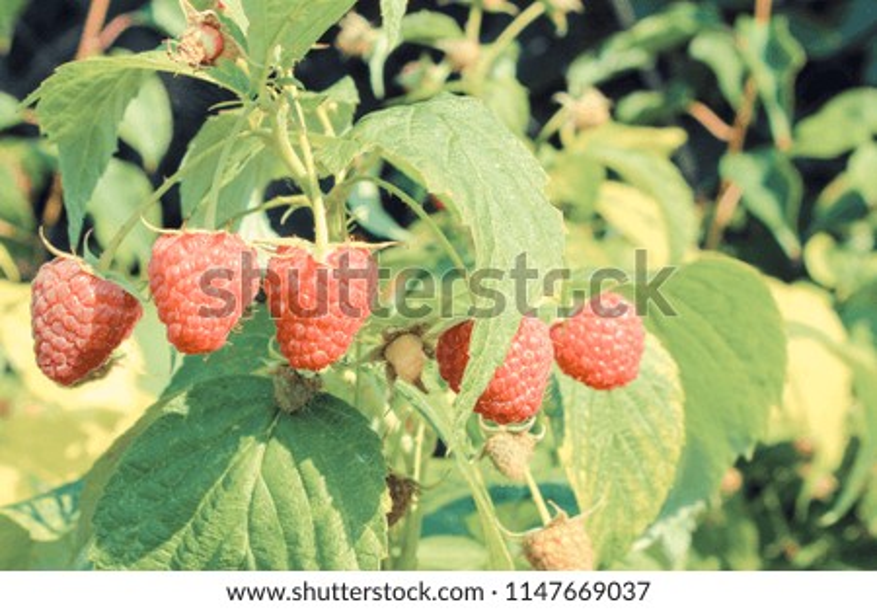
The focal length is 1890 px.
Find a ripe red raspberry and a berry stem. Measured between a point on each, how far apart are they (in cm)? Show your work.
Ripe red raspberry: pixel (76, 320), depth ≈ 32.7 cm
Berry stem: pixel (312, 184), depth ≈ 32.5 cm
Offset across the image ≈ 4.7 cm
Depth offset = 32.7 − 32.5 = 0.2 cm
Straight-line distance = √(offset across the image² + depth offset²) = √(4.7² + 0.2²) = 4.7 cm
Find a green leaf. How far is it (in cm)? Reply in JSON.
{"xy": [478, 201], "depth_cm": 30.1}
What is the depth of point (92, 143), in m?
0.353
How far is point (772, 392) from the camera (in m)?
0.418
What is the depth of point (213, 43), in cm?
32.8
